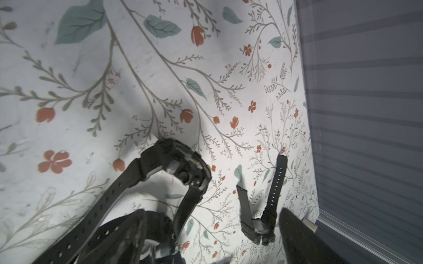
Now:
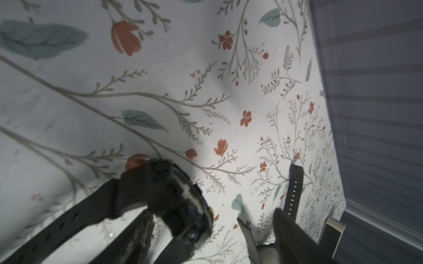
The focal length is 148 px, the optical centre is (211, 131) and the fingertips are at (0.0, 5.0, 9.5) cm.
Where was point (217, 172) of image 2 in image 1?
[229, 140]
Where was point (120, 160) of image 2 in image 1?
[178, 109]
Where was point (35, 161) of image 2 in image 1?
[140, 94]
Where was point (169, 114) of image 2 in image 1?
[209, 88]
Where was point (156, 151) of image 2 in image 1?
[197, 111]
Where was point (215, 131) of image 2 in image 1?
[232, 109]
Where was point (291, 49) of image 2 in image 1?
[286, 66]
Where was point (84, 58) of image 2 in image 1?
[176, 42]
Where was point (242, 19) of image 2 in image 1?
[258, 39]
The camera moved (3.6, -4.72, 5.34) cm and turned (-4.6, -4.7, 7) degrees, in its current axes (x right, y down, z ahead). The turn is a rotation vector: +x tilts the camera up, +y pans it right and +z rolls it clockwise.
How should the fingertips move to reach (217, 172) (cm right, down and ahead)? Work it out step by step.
Match in image 1: (229, 140)
Lens distortion: small
With the camera's turn undone = (229, 140) rotated by (4.6, 4.7, -7) degrees = (242, 125)
Parallax in y = 125 - 172 = -47 px
Pixels from centre = 125 - 131 = -6 px
Depth = (focal length * move down - pixels from centre * move ahead) / parallax = (148 * (-4.72) - (-6) * 5.34) / (-47) = (-698.56 - (-32.04)) / (-47) = -666.52 / (-47) = 14.2 cm
Right of the camera ≈ 0.6 cm
Down from the camera ≈ 3.6 cm
From the fingertips = (right, down, depth) - fingertips = (0.6, 3.6, 14.2) - (0.0, 5.0, 9.5) = (0.6, -1.4, 4.7) cm
Would the fingertips close on that exact spot? no
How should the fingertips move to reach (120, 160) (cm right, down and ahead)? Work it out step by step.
Match in image 1: (178, 109)
Lens distortion: small
With the camera's turn undone = (178, 109) rotated by (4.6, 4.7, -7) degrees = (187, 101)
Parallax in x = 187 - 120 = 67 px
Pixels from centre = 187 - 211 = -24 px
Depth = (focal length * move right - pixels from centre * move ahead) / parallax = (148 * 3.6 - (-24) * 5.34) / 67 = (532.8 - (-128.16)) / 67 = 660.96 / 67 = 9.9 cm
Right of the camera ≈ -6.0 cm
Down from the camera ≈ 1.8 cm
From the fingertips = (right, down, depth) - fingertips = (-6.0, 1.8, 9.9) - (0.0, 5.0, 9.5) = (-6.0, -3.2, 0.4) cm
Would the fingertips close on that exact spot? no
